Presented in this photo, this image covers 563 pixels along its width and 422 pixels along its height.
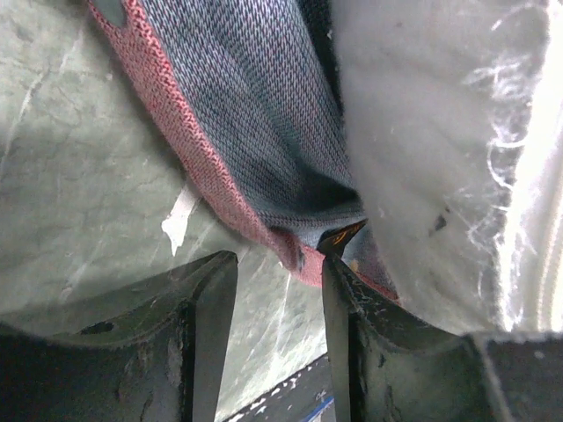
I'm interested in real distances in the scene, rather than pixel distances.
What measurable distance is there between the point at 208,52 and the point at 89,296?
7.4cm

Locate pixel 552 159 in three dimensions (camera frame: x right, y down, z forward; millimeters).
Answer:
(42, -8, 57)

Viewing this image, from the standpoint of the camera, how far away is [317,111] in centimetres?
12.6

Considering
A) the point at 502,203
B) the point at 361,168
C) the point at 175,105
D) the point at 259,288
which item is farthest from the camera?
the point at 259,288

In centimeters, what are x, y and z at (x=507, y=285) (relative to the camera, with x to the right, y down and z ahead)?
(4.2, 1.4, 6.8)

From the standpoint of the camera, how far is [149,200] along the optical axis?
0.111 m

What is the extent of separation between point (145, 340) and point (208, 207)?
0.229ft

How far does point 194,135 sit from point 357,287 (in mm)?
58

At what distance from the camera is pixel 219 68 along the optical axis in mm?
103

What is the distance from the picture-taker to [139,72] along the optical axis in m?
0.084

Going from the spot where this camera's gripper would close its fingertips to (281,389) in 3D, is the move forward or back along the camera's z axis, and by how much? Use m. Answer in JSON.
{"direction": "forward", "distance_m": 0.097}

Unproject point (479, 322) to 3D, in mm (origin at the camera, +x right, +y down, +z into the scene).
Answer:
(41, 23, 78)

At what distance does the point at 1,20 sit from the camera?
0.232 feet

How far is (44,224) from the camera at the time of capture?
9.0 cm

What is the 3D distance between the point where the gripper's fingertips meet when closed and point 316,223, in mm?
24

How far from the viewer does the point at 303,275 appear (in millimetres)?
188

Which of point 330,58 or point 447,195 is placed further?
point 330,58

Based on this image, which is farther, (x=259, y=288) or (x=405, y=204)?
(x=259, y=288)

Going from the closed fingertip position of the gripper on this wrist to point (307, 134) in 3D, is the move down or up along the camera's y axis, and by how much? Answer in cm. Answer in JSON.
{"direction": "up", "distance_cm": 4.5}

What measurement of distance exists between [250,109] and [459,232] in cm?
7.0

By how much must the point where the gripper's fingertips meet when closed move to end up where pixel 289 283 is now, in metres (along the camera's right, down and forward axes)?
(0.007, 0.020, 0.053)

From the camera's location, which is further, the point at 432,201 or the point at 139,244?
the point at 139,244

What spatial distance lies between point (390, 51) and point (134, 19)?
0.052m

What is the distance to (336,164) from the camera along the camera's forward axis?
0.477 feet

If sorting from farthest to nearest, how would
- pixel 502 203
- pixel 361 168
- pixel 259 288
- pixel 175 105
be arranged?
pixel 259 288 > pixel 361 168 > pixel 175 105 > pixel 502 203

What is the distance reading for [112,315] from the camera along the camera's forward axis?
0.379 feet

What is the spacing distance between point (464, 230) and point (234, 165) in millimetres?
73
